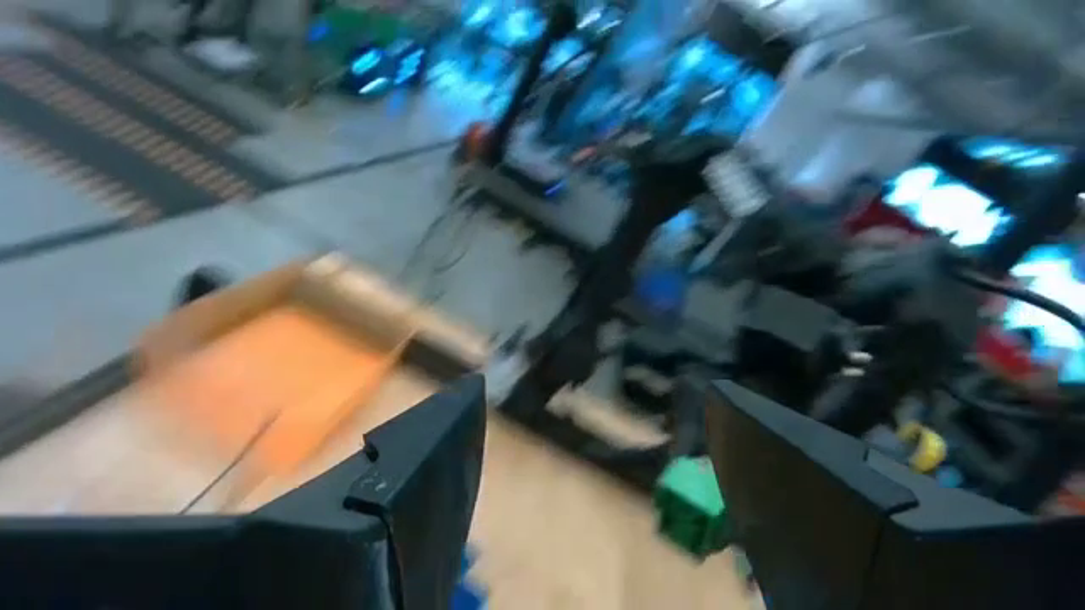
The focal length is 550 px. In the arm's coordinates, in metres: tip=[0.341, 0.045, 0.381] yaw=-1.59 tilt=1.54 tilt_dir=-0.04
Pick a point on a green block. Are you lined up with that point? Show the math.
Green block: at (690, 507)
Where the gripper would land if lowered straight down: below the picture
Error right in the picture ≈ 0.124 m
Error up in the picture ≈ 0.134 m
Picture right, in the arm's axes = (cos(yaw), sin(yaw)) = (cos(-1.59), sin(-1.59)) = (-0.019, -1.000)
Picture up, in the arm's axes = (-sin(yaw), cos(yaw)) = (1.000, -0.019)
Move = error right · picture right + error up · picture up = 0.124 · (-0.019, -1.000) + 0.134 · (1.000, -0.019) = (0.132, -0.127) m
New position = tip + move = (0.341, 0.045) + (0.132, -0.127) = (0.473, -0.082) m
Length of the move = √(0.132² + (-0.127)²) = 0.183 m
Lined up (within 0.02 m)? 0.183 ≥ 0.02, so no
